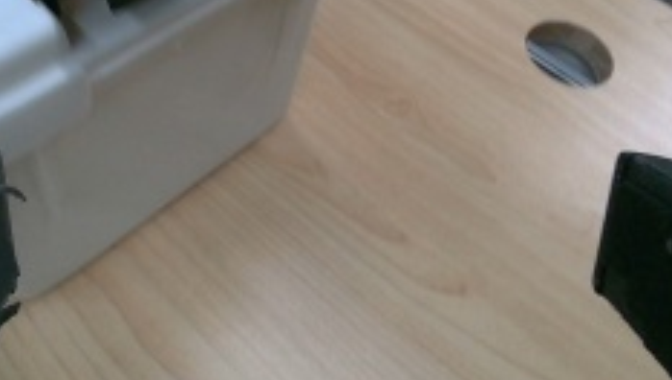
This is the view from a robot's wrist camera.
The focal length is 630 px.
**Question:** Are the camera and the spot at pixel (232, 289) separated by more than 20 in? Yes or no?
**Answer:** no

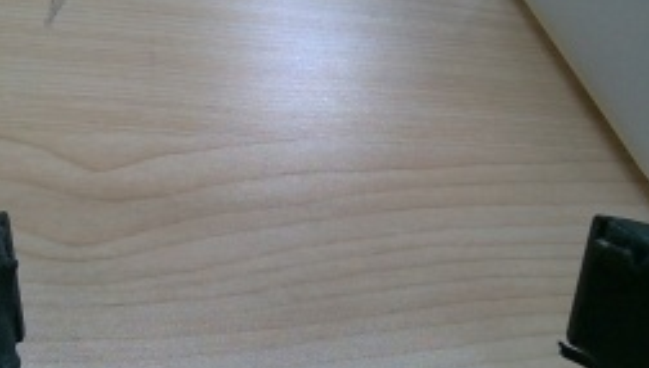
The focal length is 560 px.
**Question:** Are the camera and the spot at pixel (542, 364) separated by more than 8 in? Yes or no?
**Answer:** no

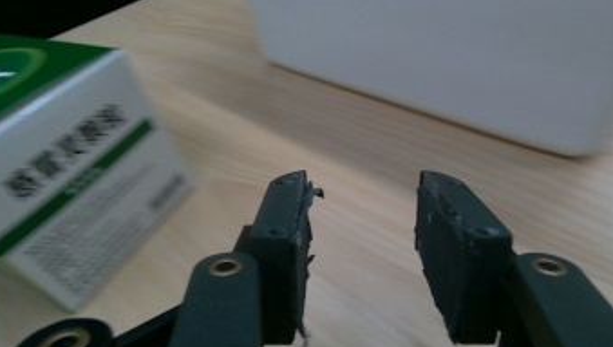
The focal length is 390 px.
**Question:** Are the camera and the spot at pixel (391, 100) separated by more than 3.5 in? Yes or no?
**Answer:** yes

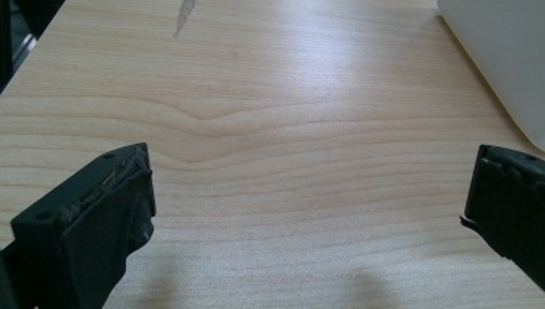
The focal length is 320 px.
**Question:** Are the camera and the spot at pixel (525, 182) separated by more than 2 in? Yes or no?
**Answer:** yes

